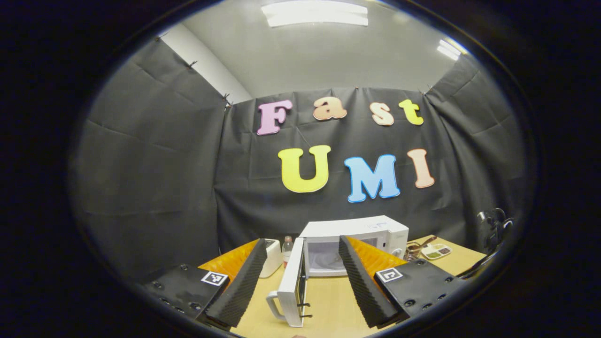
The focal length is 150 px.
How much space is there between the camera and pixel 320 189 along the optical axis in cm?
94.3

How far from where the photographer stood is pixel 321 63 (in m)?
1.851

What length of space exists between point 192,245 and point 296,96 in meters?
1.551

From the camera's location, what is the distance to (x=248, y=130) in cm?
113.9

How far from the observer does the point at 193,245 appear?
25.70 inches

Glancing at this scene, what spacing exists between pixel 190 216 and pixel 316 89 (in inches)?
60.04

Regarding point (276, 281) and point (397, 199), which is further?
point (397, 199)

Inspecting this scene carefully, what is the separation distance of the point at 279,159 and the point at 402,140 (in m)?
0.946

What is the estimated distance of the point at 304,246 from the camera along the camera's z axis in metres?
0.514

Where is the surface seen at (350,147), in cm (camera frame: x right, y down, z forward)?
(34.6, -19.3, 99.0)

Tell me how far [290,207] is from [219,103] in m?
1.247

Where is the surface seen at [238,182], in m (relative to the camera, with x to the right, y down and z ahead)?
(-0.447, 0.087, 1.008)

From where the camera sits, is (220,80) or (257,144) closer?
(257,144)

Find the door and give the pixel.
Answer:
(291, 284)

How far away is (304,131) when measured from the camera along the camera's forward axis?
42.16 inches

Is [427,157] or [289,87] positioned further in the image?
[289,87]

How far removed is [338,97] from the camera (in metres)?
1.126

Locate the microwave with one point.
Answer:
(351, 234)

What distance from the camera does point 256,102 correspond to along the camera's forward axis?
1.260 metres
